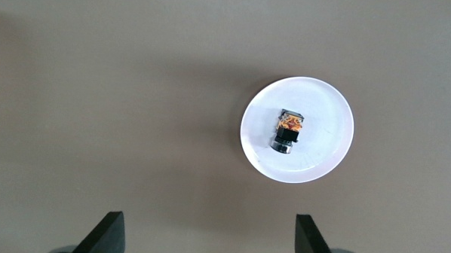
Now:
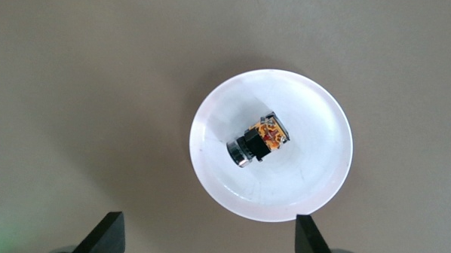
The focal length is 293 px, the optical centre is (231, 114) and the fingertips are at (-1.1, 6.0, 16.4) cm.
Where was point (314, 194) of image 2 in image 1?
[342, 136]
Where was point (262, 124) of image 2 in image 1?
[282, 121]
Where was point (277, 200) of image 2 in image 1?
[325, 156]
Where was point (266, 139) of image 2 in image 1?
[291, 127]
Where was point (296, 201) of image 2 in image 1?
[335, 148]
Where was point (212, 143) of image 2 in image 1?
[262, 152]
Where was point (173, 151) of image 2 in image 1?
[243, 174]
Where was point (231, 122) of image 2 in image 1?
[263, 132]
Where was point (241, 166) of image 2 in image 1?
[288, 152]
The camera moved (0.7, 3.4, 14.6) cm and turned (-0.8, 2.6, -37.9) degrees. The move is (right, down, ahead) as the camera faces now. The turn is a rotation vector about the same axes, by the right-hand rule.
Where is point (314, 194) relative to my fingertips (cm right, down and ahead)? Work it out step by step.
In image 1: (342, 136)
Lens distortion: small, but the parallax is too slight for a reliable depth
Estimated depth ≈ 34.7 cm
Right of the camera = (x - centre x) * depth / focal length = (314 - 231) * 34.7 / 293 = 9.8 cm
Down from the camera = (y - centre y) * depth / focal length = (194 - 114) * 34.7 / 293 = 9.5 cm
From the fingertips = (right, down, depth) - fingertips = (9.8, 9.5, 34.7) - (-1.1, 6.0, 16.4) = (10.9, 3.5, 18.3) cm
If I closed now, would that point be between the fingertips? no
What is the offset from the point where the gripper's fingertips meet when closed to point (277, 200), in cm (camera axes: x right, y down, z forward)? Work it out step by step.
In image 1: (325, 156)
Lens distortion: small, but the parallax is too slight for a reliable depth
Estimated depth ≈ 36.1 cm
Right of the camera = (x - centre x) * depth / focal length = (277 - 231) * 36.1 / 293 = 5.7 cm
Down from the camera = (y - centre y) * depth / focal length = (200 - 114) * 36.1 / 293 = 10.6 cm
From the fingertips = (right, down, depth) - fingertips = (5.7, 10.6, 36.1) - (-1.1, 6.0, 16.4) = (6.8, 4.6, 19.7) cm
If I closed now, would that point be between the fingertips? no
